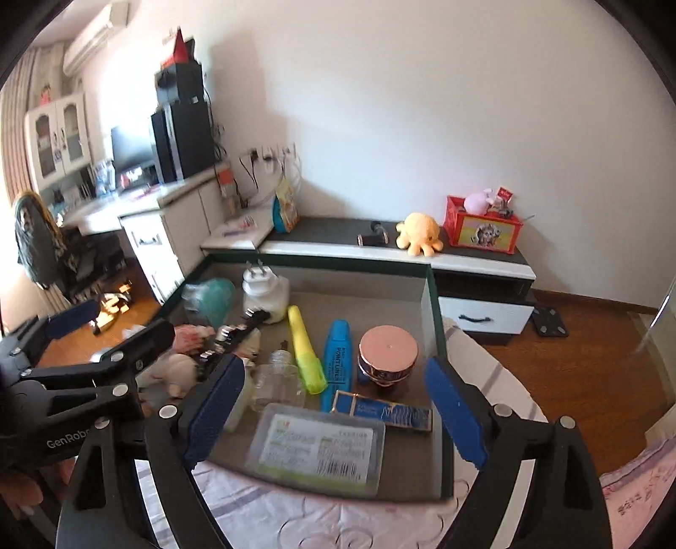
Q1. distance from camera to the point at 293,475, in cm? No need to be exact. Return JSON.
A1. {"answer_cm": 14}

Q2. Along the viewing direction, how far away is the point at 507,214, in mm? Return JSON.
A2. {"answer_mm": 984}

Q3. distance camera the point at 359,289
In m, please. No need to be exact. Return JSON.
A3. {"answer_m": 0.31}

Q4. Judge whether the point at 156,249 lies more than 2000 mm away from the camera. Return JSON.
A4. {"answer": false}

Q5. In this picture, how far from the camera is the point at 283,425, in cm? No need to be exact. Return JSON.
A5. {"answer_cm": 17}

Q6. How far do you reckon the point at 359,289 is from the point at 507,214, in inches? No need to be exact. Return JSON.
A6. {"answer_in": 43}

